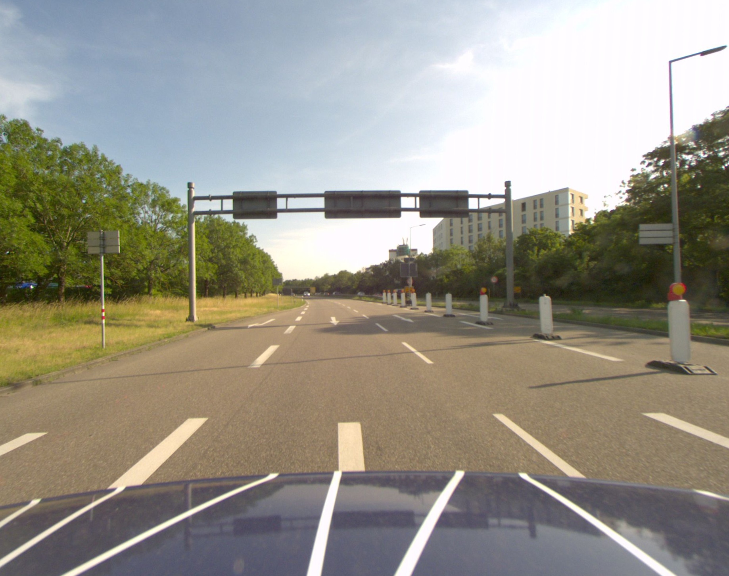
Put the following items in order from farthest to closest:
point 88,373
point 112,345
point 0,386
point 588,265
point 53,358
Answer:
1. point 588,265
2. point 112,345
3. point 53,358
4. point 88,373
5. point 0,386

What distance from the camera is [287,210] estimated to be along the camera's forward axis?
1919 centimetres

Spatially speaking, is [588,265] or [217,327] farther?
[588,265]

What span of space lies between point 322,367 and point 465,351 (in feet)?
12.7

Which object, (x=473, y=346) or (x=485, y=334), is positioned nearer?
(x=473, y=346)

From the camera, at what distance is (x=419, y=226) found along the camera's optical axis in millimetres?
40592

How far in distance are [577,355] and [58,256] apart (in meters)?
25.2

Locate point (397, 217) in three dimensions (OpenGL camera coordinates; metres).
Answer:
(1.69, 3.84, -20.12)

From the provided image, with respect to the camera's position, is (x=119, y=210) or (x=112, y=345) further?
(x=119, y=210)

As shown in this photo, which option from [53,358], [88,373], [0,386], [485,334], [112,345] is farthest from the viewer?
[485,334]

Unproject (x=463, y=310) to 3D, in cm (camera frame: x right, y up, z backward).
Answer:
(643, -147, -2472)

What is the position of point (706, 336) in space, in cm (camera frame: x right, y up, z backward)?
(883, -126, -1011)

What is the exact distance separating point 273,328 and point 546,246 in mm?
44349

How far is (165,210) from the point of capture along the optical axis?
2989 centimetres

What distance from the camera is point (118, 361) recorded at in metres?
8.73

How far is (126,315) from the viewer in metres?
18.5

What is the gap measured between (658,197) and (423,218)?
1506 cm

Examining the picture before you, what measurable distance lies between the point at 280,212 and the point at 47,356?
488 inches

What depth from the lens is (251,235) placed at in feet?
182

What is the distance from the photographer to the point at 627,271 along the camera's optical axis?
32413mm

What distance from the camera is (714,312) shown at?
21.9 m

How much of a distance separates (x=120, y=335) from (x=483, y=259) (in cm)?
4636

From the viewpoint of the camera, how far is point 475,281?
51.3 meters
